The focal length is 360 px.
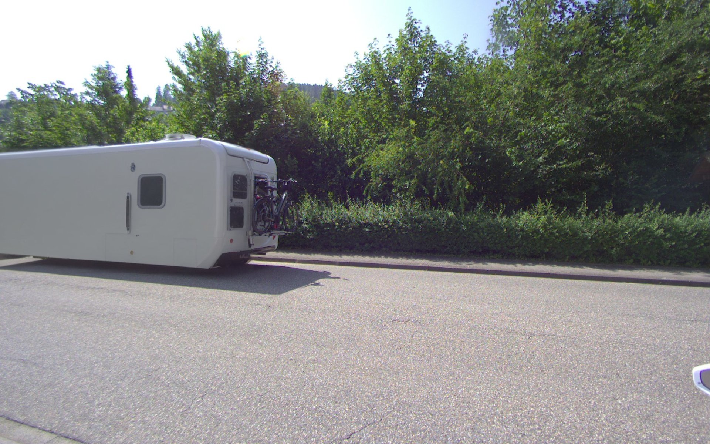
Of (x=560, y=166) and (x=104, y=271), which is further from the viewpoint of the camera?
(x=560, y=166)

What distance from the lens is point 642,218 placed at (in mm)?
8631

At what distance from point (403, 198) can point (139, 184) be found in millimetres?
7605

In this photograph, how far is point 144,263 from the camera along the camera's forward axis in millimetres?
8938

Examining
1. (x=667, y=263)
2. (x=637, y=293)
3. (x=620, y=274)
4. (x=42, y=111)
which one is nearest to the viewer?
(x=637, y=293)

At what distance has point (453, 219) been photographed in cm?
999

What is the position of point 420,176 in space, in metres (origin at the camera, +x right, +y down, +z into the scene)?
(1.94, -1.43, 11.24)

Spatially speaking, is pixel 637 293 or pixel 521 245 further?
pixel 521 245

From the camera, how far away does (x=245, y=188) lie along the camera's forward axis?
704 centimetres

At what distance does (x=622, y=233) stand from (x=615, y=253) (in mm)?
514

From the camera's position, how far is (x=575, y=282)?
6.91 metres

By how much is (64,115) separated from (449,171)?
20335 mm

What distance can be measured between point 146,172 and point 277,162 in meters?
2.73

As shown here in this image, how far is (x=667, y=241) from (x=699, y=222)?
27.7 inches

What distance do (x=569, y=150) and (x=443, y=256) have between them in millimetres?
5055

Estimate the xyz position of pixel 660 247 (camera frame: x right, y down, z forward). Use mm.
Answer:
(7002, 501, 8417)

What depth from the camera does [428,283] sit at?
6.73 m

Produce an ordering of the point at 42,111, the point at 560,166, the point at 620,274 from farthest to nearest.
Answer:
the point at 42,111, the point at 560,166, the point at 620,274

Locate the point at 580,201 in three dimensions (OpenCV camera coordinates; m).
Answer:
(6.64, -0.67, 10.86)

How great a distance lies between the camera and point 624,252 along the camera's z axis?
28.9 ft

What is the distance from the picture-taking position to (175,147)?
7.42 meters

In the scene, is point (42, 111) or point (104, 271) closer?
point (104, 271)

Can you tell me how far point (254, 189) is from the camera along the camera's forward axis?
7.31 m
